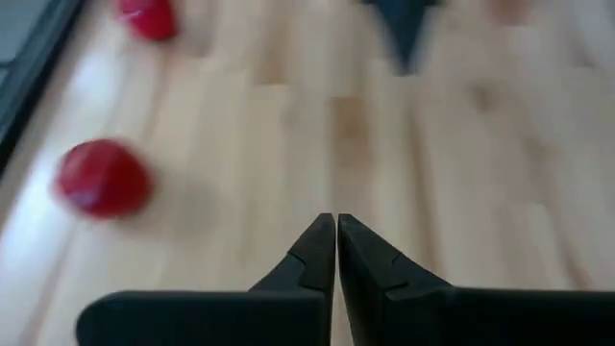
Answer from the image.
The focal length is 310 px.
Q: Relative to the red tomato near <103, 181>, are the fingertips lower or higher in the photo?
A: Lower.
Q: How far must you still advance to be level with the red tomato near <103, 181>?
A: Approx. 12.2 centimetres.
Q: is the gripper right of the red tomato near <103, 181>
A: Yes.
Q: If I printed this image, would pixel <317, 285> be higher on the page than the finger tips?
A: No.
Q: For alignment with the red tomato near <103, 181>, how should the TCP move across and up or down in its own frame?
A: 16.7 centimetres to the left; 2.8 centimetres down.
